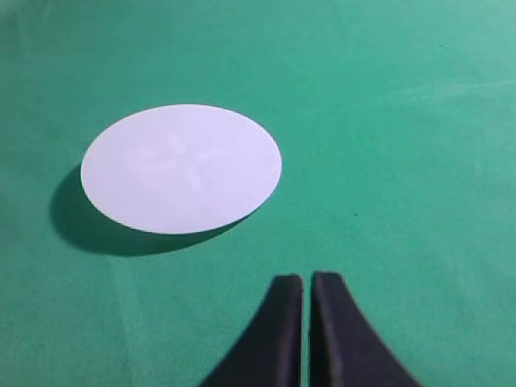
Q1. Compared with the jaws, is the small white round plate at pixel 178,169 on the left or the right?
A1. Left.

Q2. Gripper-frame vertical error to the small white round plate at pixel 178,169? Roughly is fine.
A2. 0.05 m down.

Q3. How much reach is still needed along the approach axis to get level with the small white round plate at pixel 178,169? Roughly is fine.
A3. 0.21 m.

